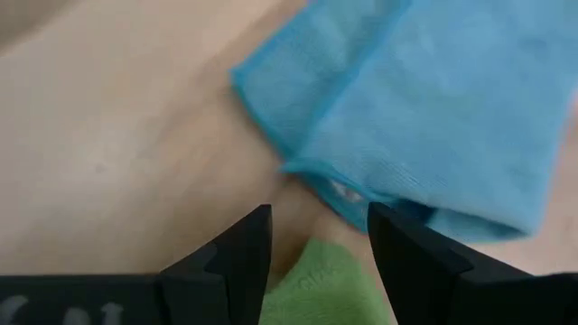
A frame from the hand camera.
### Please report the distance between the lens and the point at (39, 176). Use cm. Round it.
9 cm

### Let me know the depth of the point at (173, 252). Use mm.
103 mm

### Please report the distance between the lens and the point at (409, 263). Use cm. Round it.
8 cm

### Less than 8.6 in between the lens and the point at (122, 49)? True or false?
True

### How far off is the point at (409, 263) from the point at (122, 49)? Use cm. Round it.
12 cm

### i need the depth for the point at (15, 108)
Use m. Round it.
0.09 m

